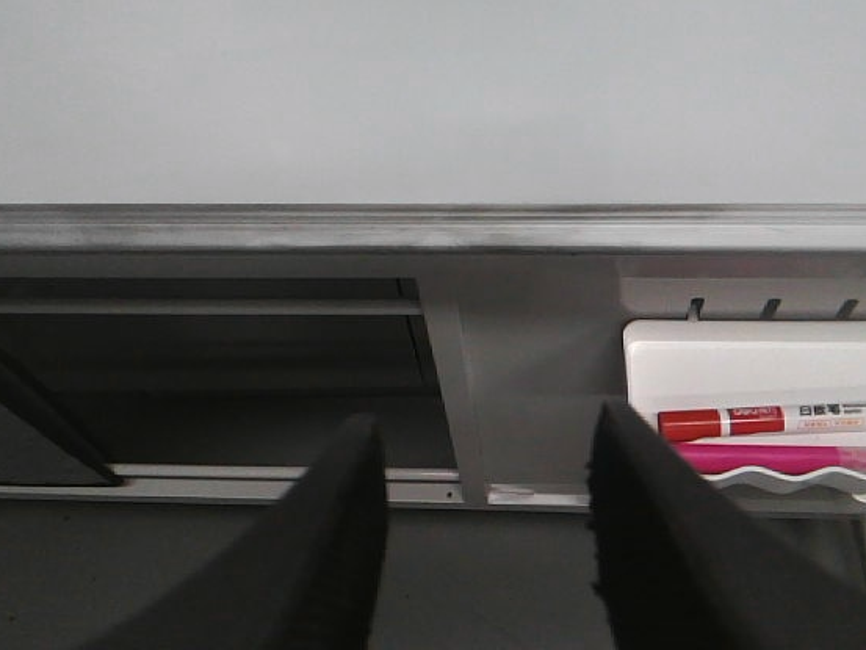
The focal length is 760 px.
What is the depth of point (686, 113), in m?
0.286
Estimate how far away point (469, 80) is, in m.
0.286
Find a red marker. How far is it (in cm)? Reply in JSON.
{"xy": [797, 417], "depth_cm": 40.6}
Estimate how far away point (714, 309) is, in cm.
42.3
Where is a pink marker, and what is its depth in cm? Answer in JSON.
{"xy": [790, 453], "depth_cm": 39.5}
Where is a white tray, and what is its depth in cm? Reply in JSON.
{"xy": [797, 353], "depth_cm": 43.3}
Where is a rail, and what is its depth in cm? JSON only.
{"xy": [484, 227], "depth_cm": 30.8}
